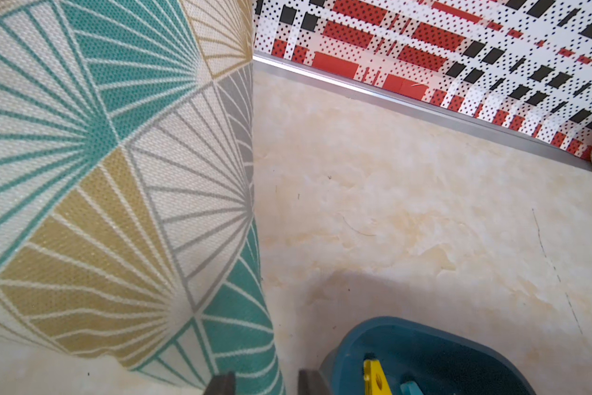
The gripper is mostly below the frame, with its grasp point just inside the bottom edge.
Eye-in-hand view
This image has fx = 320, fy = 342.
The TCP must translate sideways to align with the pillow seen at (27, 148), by 9.3 cm left.
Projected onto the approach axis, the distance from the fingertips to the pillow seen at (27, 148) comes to 5.9 cm.
